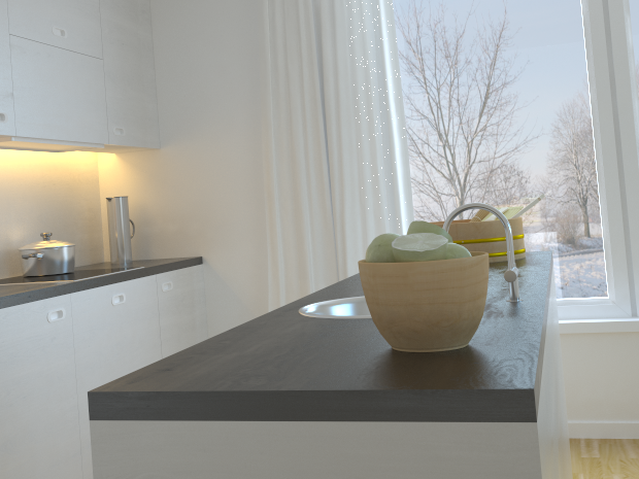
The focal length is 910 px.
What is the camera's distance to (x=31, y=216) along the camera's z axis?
14.3 feet

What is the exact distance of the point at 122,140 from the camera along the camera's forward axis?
14.7 feet

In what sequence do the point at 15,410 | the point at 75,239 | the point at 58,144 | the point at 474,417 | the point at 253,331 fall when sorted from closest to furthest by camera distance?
1. the point at 474,417
2. the point at 253,331
3. the point at 15,410
4. the point at 58,144
5. the point at 75,239

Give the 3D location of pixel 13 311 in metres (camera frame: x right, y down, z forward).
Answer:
(-1.07, 0.26, 3.16)

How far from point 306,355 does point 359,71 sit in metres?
3.24

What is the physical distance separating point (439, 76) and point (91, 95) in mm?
1738

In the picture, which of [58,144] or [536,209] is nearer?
[58,144]

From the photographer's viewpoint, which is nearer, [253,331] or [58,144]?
[253,331]

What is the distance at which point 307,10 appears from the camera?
4.60m

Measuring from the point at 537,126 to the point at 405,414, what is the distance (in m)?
3.57

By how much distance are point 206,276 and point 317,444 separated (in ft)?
12.3

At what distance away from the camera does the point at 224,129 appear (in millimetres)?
4825

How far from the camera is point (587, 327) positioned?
4382mm

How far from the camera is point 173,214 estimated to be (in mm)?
4923

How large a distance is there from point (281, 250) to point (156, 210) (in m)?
0.77

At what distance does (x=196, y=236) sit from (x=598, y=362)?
2.09m

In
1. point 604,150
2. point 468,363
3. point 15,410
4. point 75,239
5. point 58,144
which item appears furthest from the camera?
point 75,239

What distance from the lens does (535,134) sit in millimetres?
4523

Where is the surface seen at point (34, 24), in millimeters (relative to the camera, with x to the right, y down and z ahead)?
(-1207, -911, 3736)

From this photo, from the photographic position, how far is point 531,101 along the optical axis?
4.52 m

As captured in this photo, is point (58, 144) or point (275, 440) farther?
point (58, 144)

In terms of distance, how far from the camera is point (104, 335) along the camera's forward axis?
12.5ft

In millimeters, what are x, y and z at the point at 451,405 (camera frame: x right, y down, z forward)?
(161, 202, 1154)
